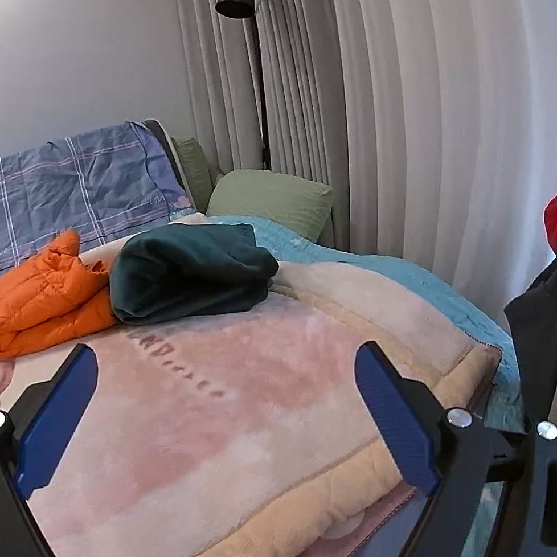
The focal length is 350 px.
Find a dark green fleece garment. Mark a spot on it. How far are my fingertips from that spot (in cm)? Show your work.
Where the fingertips would meet: at (232, 349), depth ≈ 12.9 cm
Dark green fleece garment: at (172, 272), depth ≈ 48.1 cm
Forward = object depth - fingertip depth = 48.1 - 12.9 = 35.2 cm
Right of the fingertips ≈ -8.0 cm
Down from the fingertips ≈ -0.9 cm
Straight-line distance = √(forward² + right² + down²) = √(35.2² + (-8.0)² + (-0.9)²) = 36.1 cm
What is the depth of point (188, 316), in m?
0.481
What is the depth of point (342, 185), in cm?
115.9
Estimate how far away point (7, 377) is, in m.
0.396
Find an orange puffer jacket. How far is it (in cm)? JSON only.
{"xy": [52, 300], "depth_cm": 47.3}
